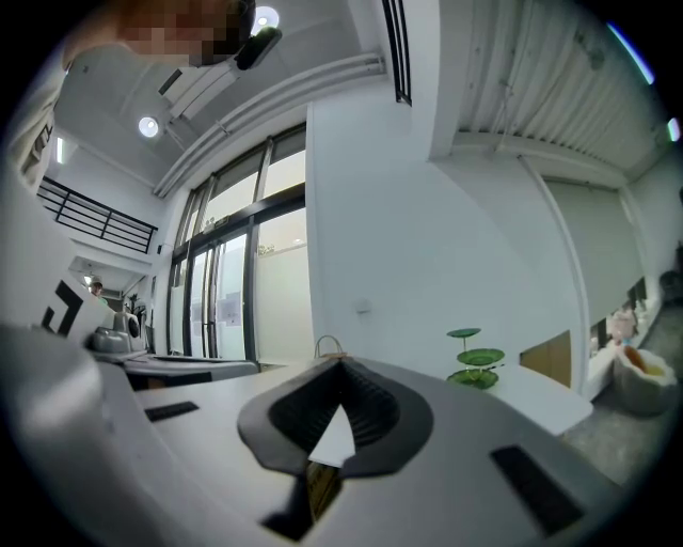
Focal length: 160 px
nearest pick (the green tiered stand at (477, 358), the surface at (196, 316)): The green tiered stand at (477, 358).
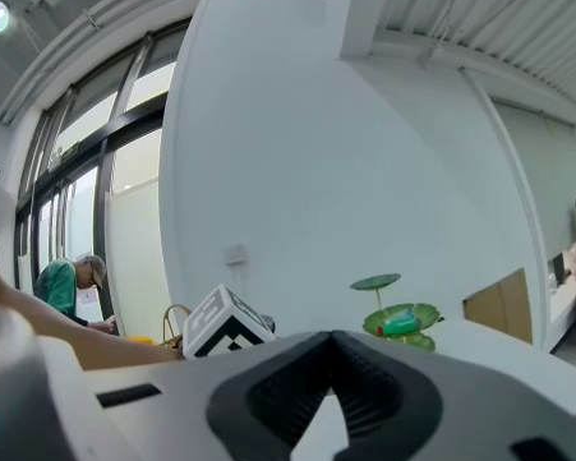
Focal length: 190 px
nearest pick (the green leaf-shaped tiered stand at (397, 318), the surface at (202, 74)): The green leaf-shaped tiered stand at (397, 318).
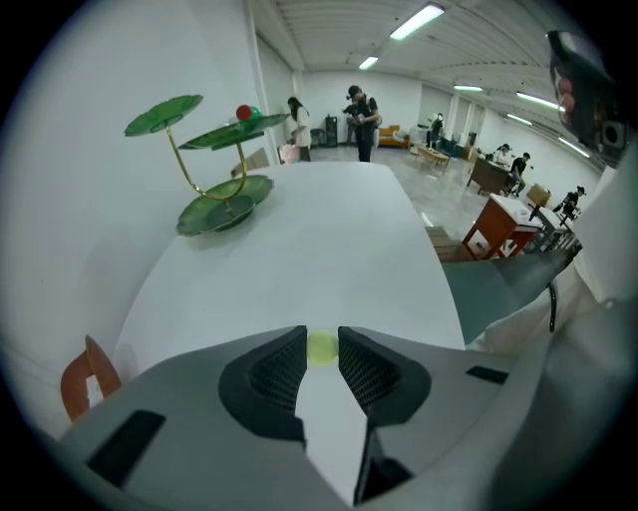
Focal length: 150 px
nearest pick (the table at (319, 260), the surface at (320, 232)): The table at (319, 260).
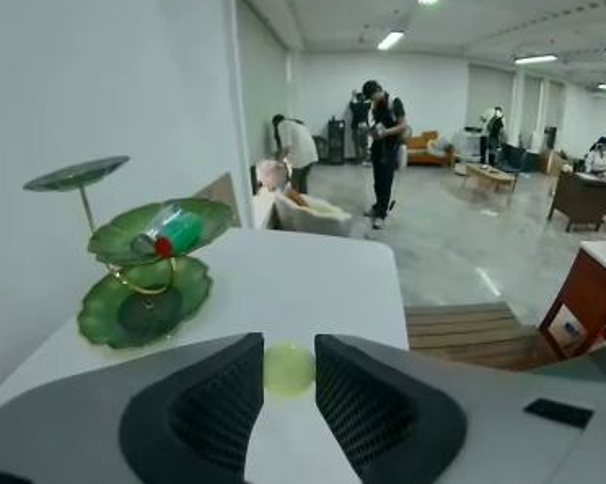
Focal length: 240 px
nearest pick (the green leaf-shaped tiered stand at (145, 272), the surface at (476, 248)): The green leaf-shaped tiered stand at (145, 272).
